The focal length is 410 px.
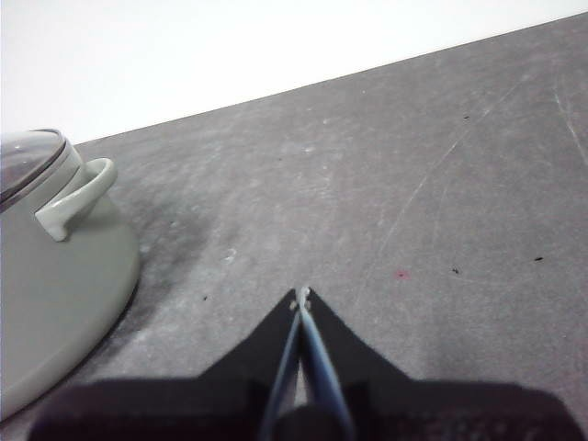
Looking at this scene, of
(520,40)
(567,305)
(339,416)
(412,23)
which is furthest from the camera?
(412,23)

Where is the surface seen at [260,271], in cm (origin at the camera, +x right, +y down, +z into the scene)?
(-3.4, 4.4, 34.6)

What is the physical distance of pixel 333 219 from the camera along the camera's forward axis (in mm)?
378

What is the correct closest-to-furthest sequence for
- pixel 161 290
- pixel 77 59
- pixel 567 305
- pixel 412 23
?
1. pixel 567 305
2. pixel 161 290
3. pixel 412 23
4. pixel 77 59

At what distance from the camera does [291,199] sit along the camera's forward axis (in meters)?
0.428

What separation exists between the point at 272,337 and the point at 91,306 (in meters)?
0.251

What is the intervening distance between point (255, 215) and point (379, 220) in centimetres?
13.2

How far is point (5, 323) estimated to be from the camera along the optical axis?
0.251 meters

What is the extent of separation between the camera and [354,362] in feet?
0.277

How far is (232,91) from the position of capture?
0.763 m

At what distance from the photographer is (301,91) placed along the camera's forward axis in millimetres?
719

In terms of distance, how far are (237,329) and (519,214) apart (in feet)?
0.739

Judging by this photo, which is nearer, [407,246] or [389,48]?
[407,246]

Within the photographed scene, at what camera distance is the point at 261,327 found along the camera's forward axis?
101 mm

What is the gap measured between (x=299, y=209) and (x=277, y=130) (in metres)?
0.227

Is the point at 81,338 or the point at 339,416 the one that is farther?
the point at 81,338

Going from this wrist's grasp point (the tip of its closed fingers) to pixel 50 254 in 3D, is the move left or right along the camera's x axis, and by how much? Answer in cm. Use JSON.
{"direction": "left", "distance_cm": 16.3}

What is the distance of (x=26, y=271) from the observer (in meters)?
0.259

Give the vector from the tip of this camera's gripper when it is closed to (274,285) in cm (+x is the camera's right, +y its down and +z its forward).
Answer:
(-2.1, 2.6, 19.3)

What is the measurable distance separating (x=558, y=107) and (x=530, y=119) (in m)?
0.035

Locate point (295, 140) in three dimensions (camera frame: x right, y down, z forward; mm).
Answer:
(-8, -106, 553)

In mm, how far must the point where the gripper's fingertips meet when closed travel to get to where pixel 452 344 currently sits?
144

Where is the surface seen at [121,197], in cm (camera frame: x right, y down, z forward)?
(-24.0, -2.8, 55.5)

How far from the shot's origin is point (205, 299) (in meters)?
0.336

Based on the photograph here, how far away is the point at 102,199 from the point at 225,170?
228 millimetres

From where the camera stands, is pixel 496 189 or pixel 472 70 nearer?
pixel 496 189

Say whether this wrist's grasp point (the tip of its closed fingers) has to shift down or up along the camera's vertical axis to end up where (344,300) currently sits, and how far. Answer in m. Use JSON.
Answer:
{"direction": "down", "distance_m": 0.032}
